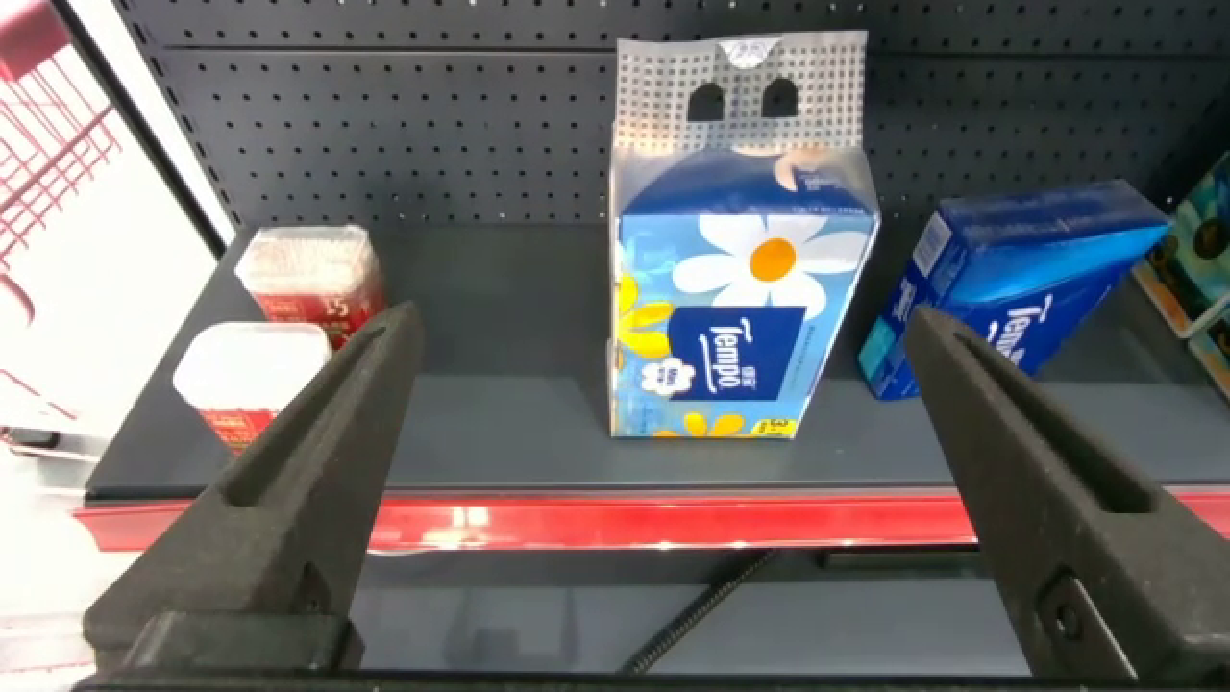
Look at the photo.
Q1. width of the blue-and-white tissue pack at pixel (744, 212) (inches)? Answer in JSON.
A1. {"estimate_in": 5.4}

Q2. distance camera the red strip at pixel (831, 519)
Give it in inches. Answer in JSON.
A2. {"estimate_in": 17.9}

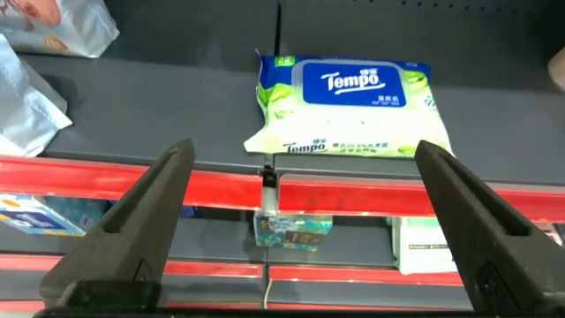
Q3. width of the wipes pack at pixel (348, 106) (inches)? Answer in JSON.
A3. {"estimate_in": 4.0}

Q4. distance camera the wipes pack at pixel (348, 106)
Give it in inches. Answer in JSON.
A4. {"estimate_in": 10.8}

